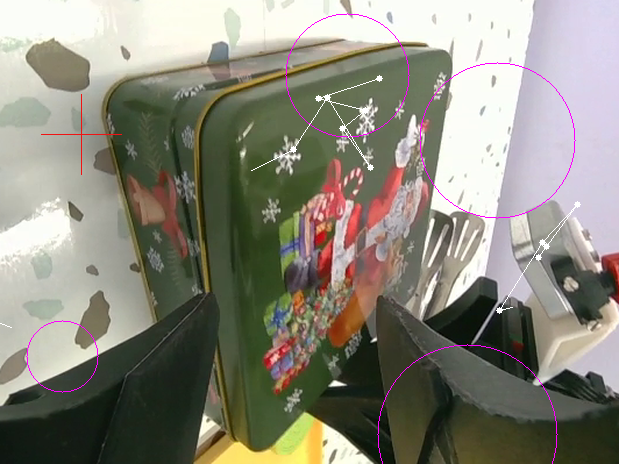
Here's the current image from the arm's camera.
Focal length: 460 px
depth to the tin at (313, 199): 7 in
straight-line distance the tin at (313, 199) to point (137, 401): 4 in
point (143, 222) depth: 7 in
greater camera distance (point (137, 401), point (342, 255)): Point (342, 255)
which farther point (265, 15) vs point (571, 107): Point (571, 107)
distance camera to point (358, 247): 9 in
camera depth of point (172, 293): 8 in
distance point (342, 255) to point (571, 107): 22 in
